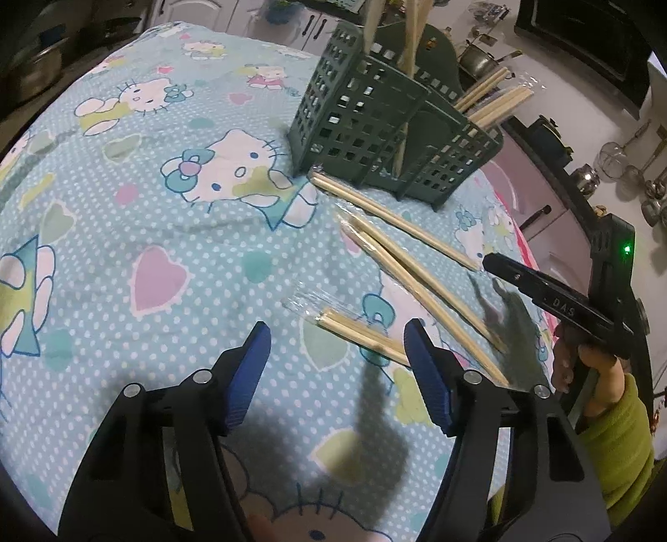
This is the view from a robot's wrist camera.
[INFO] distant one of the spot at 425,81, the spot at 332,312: The spot at 425,81
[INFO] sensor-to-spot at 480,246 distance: 276 millimetres
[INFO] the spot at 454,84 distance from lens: 198 millimetres
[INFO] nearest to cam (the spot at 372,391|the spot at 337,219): The spot at 372,391
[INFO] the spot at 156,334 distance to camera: 91 millimetres
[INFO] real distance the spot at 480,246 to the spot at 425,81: 199 millimetres
